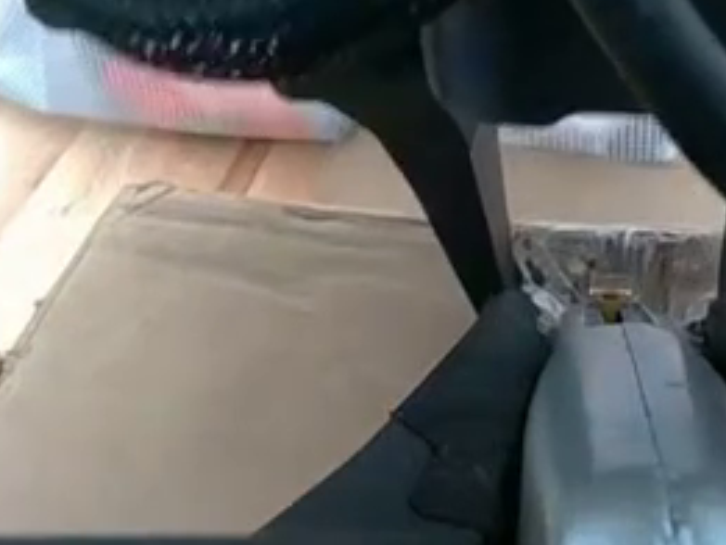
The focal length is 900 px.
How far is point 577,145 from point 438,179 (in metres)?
0.204

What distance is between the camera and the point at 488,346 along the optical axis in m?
0.090

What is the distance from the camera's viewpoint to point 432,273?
0.326 metres

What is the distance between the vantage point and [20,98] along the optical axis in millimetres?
430

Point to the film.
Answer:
(607,273)

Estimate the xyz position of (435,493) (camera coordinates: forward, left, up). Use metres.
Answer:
(0.063, -0.005, -0.015)

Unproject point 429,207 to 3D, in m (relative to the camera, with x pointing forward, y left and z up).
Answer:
(0.174, -0.013, 0.013)

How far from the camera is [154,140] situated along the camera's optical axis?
410 mm

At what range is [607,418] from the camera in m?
0.071

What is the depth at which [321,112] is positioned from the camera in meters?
0.374

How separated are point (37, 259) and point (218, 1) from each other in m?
0.305

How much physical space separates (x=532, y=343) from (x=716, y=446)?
0.088 ft

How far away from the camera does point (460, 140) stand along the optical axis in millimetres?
162

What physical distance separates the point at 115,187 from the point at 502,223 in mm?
246

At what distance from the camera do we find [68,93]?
16.30 inches
